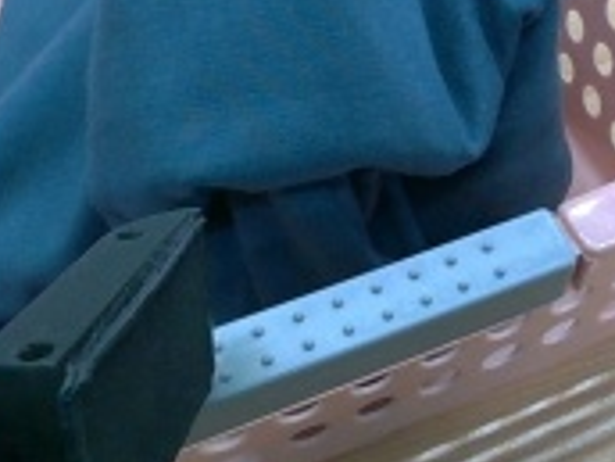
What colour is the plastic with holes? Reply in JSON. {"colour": "pink"}
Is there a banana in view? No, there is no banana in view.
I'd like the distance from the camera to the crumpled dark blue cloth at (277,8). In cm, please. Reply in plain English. The crumpled dark blue cloth at (277,8) is at a depth of 12.8 cm.
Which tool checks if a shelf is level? A spirit level
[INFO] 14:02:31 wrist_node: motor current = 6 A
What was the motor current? 6 A
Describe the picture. A blue cloth sits in a pink plastic basket with holes, behind a light blue bar with small bumps, with a dark gripper part at the lower left.
